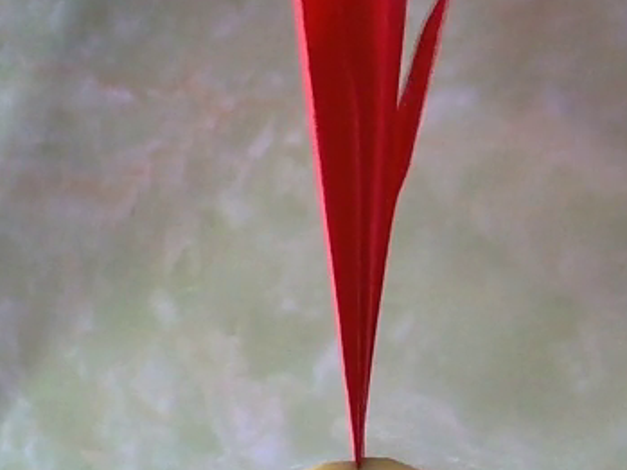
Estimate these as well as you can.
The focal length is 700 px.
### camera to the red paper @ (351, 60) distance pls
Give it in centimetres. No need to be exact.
10 centimeters.

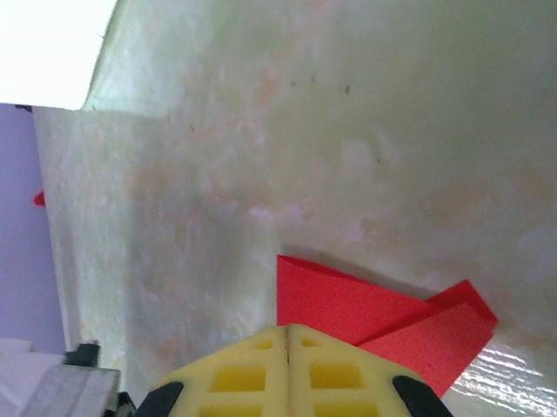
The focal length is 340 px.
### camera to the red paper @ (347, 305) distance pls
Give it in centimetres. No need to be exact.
13 centimeters.

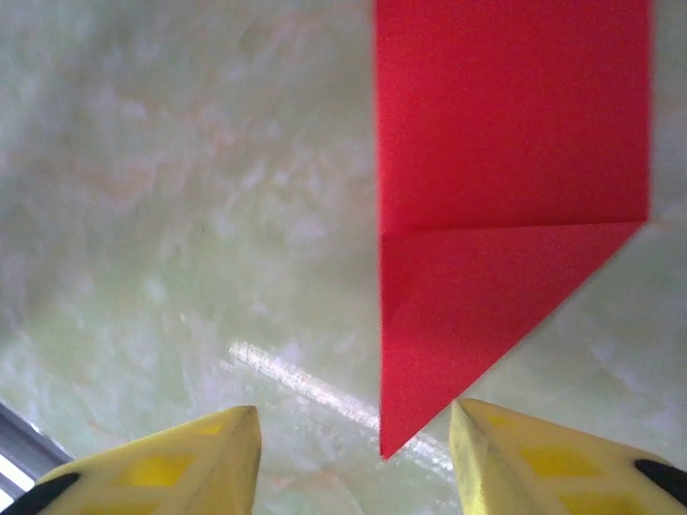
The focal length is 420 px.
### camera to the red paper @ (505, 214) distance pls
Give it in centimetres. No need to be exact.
16 centimeters.

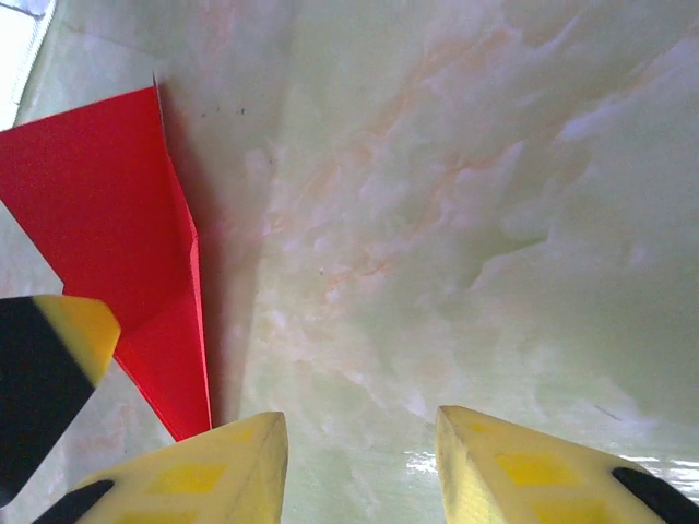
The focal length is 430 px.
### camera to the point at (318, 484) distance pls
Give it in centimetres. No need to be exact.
18 centimeters.

